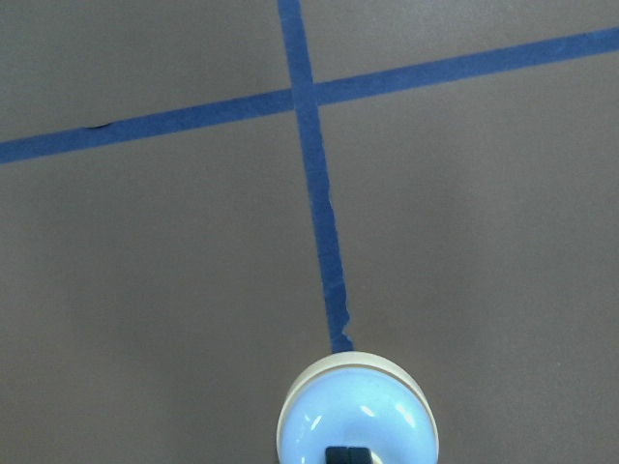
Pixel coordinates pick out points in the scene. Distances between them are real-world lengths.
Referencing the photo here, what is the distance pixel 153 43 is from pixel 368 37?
0.099m

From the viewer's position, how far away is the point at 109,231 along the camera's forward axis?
0.679 feet

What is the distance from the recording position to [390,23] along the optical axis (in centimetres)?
19.6

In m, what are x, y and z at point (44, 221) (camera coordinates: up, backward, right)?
(0.004, -0.210, -0.125)

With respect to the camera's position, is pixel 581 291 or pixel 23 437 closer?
pixel 581 291

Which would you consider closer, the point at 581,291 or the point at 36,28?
the point at 581,291

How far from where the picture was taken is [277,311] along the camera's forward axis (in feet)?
0.656

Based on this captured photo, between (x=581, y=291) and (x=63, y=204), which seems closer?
(x=581, y=291)

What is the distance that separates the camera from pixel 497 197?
19.2 centimetres

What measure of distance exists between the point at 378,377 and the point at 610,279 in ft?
0.351

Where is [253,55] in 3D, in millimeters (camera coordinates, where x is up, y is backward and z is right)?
(79, -201, -25)

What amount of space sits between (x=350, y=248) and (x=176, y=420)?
112 mm

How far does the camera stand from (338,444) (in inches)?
6.52

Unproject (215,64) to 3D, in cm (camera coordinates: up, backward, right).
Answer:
(7.5, -20.3, -4.3)

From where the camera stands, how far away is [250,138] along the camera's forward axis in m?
0.202

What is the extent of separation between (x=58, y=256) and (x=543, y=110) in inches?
8.95

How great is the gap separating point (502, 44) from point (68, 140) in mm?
201

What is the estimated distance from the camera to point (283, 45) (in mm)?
200

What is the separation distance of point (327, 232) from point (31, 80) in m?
0.158

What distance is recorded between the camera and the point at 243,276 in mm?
201

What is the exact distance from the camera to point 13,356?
0.690 ft
